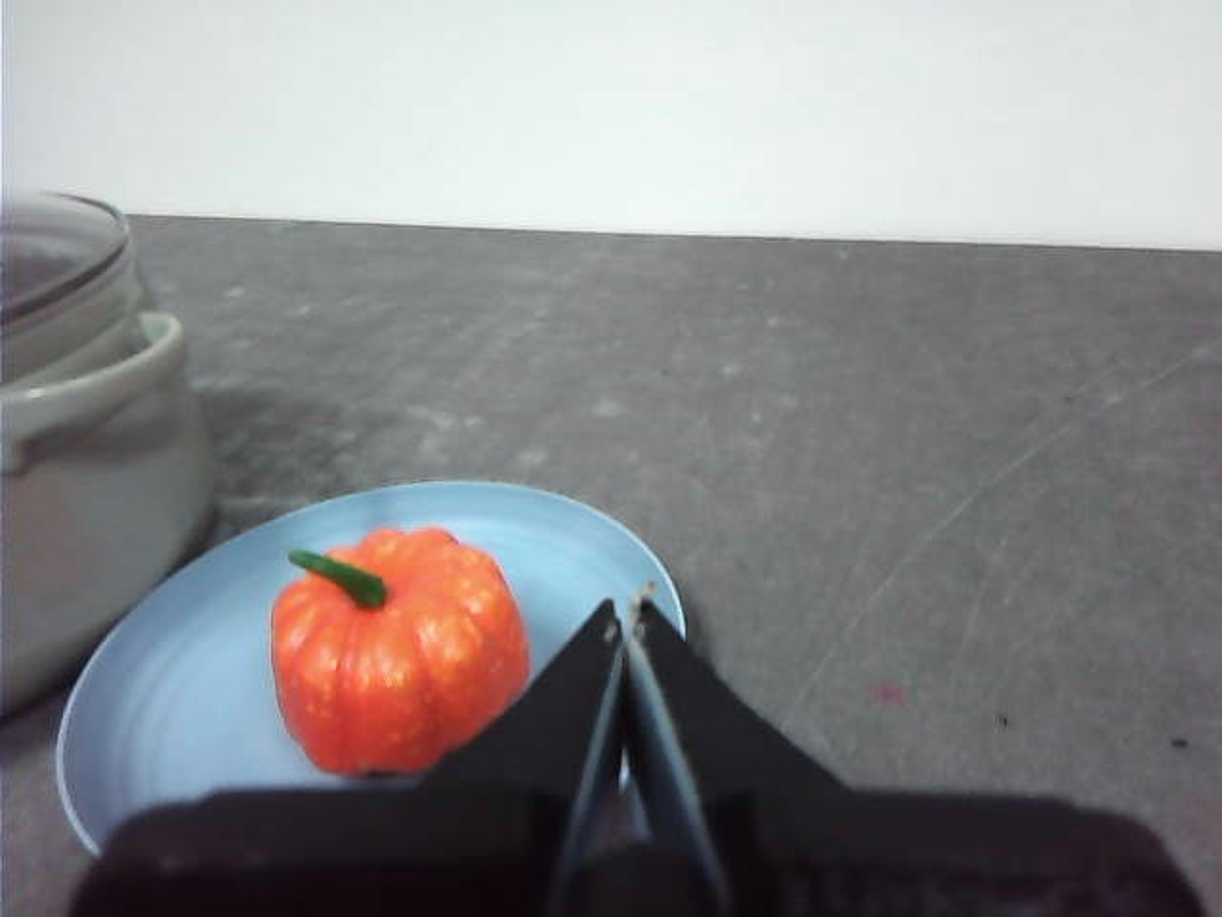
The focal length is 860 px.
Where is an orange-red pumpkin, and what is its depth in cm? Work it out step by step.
Pixel: (398, 648)
Edges: (279, 706), (512, 596)
Span in pixels = sqrt((512 - 279)^2 + (706 - 596)^2) = 258 px
True span: about 7.5 cm
Depth = focal length * true span / span in pixels = 860 * 7.5 / 258 = 25.0 cm
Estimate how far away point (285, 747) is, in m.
0.286
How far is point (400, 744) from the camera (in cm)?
25.1
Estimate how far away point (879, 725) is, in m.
0.286
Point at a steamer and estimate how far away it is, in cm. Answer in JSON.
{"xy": [77, 480], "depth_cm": 28.1}
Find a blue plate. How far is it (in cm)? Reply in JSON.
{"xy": [174, 669], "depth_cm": 31.1}
